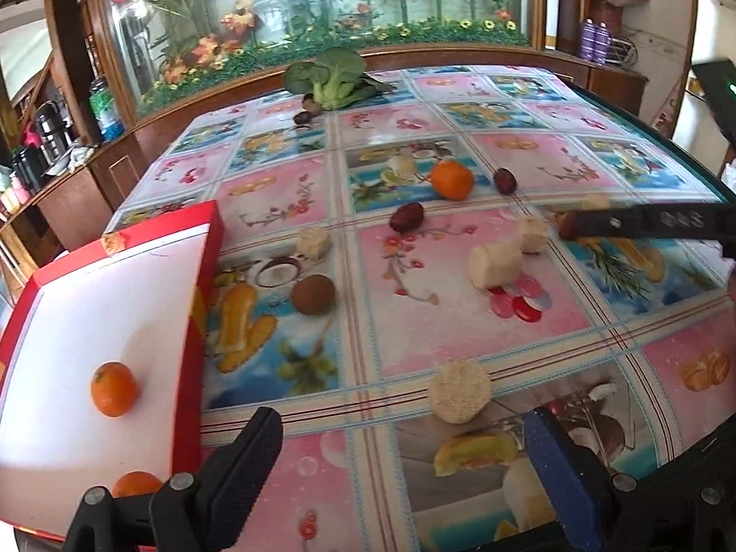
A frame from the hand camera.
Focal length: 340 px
**Question:** What's the grasp width for the brown round fruit seen at (311, 294)?
**Answer:** Roughly 2.6 centimetres.

**Question:** When you look at this picture and think about how far things are from the camera, which would you say is nearer, the brown round fruit seen at (311, 294) or the orange seen at (450, 178)?
**Answer:** The brown round fruit, by the look of it.

